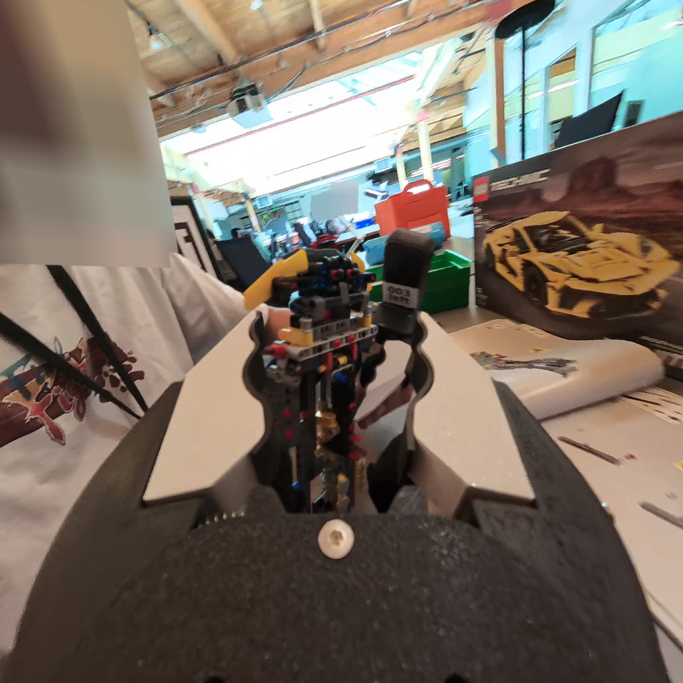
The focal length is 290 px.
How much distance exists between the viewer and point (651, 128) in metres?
0.28

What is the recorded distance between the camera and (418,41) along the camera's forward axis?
4.09 m

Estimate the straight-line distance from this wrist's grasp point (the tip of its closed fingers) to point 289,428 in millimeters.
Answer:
92

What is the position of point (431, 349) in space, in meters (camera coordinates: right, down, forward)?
(0.033, 0.003, 0.104)

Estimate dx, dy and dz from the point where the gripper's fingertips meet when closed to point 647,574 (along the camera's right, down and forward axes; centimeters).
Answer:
(19.6, 16.4, 3.0)

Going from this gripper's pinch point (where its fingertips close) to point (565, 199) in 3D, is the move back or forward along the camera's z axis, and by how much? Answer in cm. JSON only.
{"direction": "forward", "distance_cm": 22.9}

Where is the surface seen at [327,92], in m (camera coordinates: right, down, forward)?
(-0.248, -4.288, 4.931)

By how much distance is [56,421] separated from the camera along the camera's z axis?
0.865 ft

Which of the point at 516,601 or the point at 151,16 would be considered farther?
the point at 151,16

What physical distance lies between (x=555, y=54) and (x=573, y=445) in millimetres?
7195

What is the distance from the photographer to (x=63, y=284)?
297mm

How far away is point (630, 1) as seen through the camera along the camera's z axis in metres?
3.51

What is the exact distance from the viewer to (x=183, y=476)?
6.3 centimetres

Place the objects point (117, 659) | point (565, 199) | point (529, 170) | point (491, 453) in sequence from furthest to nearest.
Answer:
point (529, 170) > point (565, 199) > point (491, 453) > point (117, 659)

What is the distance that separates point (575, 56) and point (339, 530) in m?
7.57

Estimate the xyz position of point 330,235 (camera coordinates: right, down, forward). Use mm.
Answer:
(-134, -1307, 3526)

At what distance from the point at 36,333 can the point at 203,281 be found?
0.23m

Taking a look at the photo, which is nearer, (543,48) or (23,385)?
(23,385)

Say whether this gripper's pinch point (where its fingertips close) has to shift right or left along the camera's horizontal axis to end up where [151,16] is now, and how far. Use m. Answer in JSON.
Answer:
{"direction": "left", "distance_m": 2.021}

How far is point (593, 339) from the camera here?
1.302 feet

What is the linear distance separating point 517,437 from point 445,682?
0.05 m

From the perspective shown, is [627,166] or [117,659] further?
[627,166]

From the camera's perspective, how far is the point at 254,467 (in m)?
0.07

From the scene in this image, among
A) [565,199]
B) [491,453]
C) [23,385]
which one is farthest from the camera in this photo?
[565,199]

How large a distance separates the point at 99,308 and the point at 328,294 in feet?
1.03

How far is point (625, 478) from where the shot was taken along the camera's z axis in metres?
0.24

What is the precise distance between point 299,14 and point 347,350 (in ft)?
17.51
